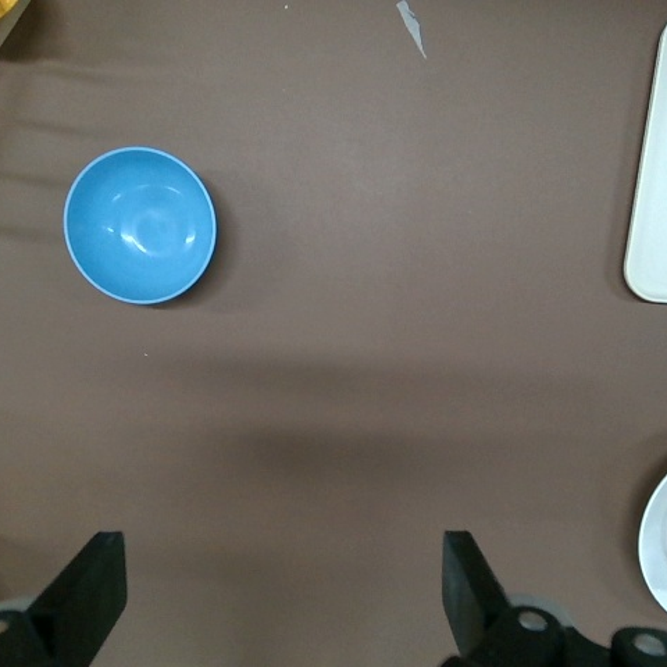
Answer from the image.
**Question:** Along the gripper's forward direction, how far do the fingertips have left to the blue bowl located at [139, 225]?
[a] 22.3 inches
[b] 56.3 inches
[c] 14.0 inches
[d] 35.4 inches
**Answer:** [c] 14.0 inches

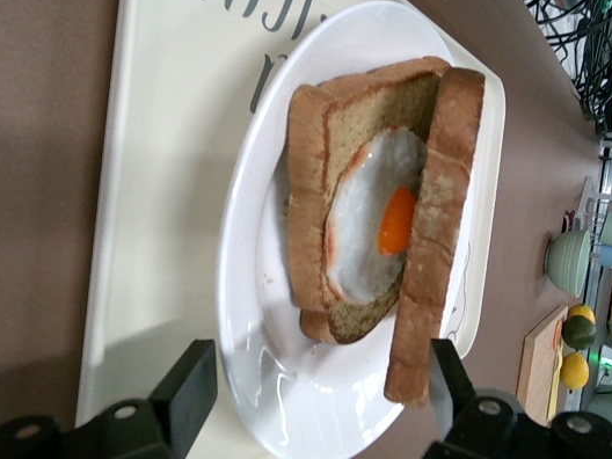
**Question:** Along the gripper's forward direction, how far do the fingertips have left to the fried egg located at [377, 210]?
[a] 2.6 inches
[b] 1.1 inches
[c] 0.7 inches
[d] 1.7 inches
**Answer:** [d] 1.7 inches

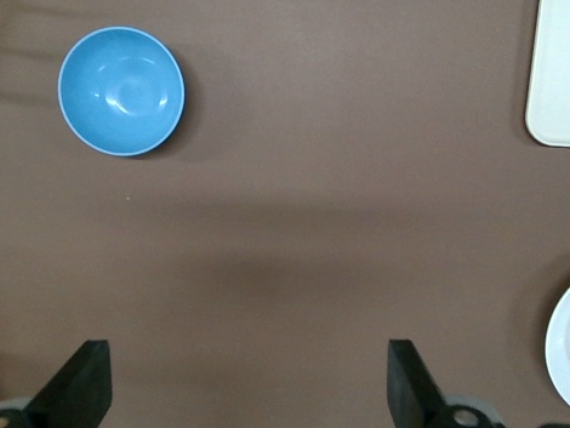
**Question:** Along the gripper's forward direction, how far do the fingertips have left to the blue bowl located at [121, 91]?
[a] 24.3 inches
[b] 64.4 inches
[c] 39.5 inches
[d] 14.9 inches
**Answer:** [d] 14.9 inches

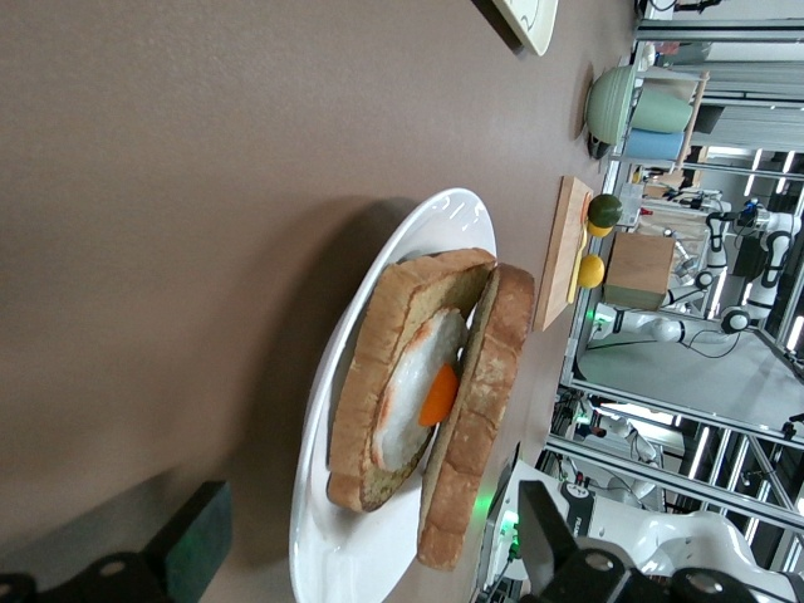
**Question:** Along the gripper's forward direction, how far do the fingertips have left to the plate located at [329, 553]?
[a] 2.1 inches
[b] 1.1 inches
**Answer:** [a] 2.1 inches

